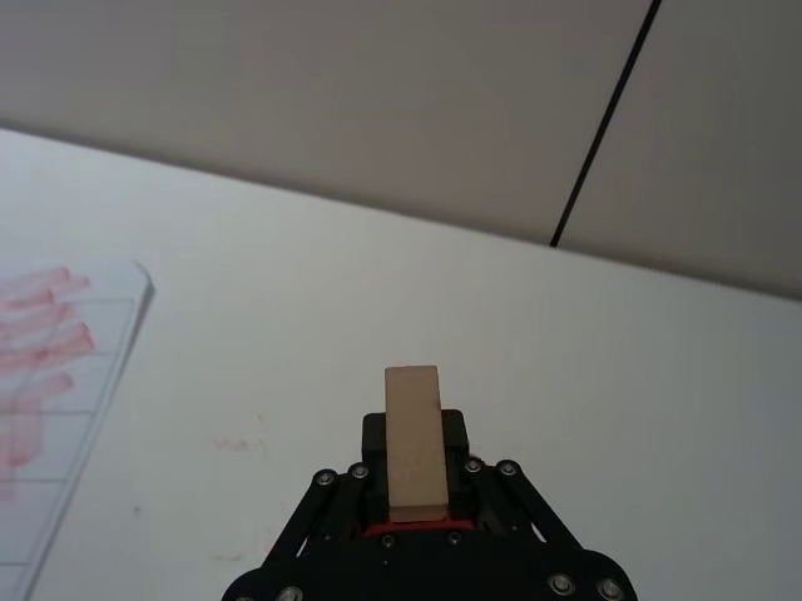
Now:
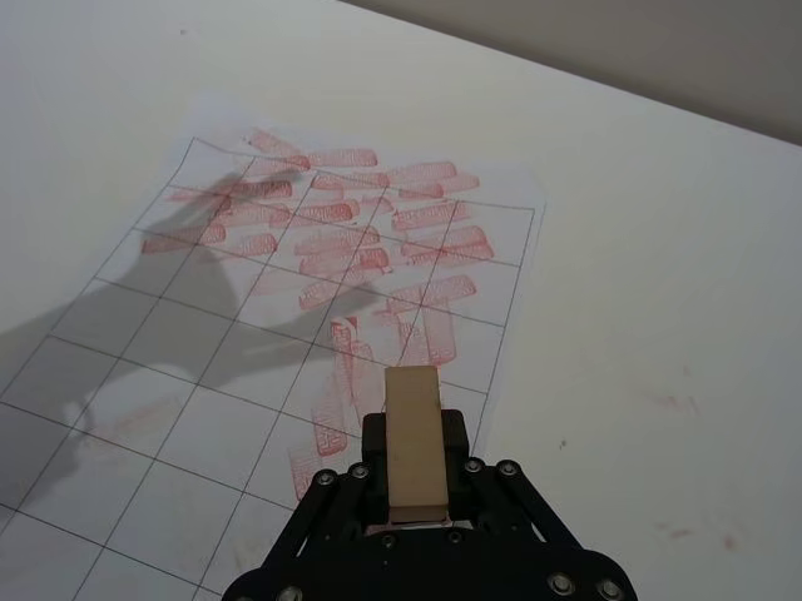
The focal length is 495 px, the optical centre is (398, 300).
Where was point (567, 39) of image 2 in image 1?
[186, 145]
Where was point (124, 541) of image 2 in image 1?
out of view
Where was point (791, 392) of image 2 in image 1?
[337, 413]
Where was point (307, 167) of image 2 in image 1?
out of view
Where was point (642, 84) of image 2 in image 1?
[254, 176]
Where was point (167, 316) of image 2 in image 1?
out of view
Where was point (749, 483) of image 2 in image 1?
[295, 498]
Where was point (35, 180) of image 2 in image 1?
out of view
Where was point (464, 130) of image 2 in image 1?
[81, 237]
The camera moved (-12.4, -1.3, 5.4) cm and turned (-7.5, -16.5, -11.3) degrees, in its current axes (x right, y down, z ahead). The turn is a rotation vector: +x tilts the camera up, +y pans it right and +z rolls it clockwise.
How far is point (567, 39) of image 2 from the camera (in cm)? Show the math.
In image 1: (186, 145)
Lens distortion: small
Corrected for the turn = (186, 145) rotated by (7.5, 16.5, 11.3) degrees = (372, 59)
Shift in x = 372 − 567 = -195 px
Pixels from centre = 372 − 398 = -26 px
Depth = (focal length × move right − pixels from centre × move ahead) / shift = (495 × (-12.4) − (-26) × 5.4) / (-195) = (-6138 − (-140.4)) / (-195) = -5997.6 / (-195) = 30.8 cm
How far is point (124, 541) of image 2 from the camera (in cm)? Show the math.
In image 1: out of view, so can't triangulate
Depth by eye ≈ 17.4 cm
